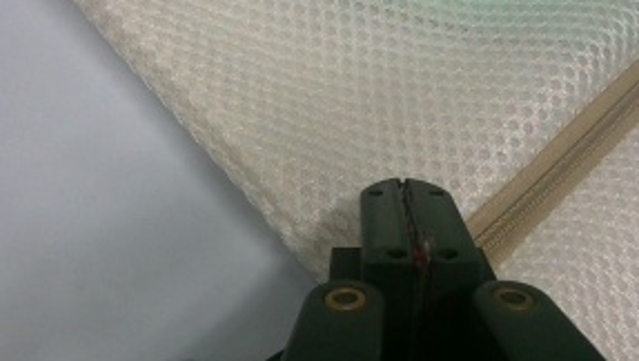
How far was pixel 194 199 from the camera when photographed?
0.119m

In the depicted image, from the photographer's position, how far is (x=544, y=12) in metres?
0.144

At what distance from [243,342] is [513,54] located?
10.7cm

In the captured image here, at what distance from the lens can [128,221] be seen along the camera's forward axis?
116mm

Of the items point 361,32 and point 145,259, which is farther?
point 361,32

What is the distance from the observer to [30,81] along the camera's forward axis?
5.11 inches

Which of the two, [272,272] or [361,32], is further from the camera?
[361,32]

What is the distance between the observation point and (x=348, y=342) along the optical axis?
0.195 feet

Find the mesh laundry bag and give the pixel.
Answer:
[464,74]

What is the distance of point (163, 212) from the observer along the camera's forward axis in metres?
0.117

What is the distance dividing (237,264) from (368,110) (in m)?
0.053

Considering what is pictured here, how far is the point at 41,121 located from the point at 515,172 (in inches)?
4.60

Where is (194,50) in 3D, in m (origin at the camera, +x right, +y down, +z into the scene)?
(-0.033, -0.034, 0.133)

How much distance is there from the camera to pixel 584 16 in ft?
0.464

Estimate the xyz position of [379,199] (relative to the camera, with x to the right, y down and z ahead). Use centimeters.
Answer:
(1.2, 0.4, 9.2)

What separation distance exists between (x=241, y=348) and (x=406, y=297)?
48mm

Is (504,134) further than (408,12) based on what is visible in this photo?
No

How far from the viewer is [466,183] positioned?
10.6 centimetres
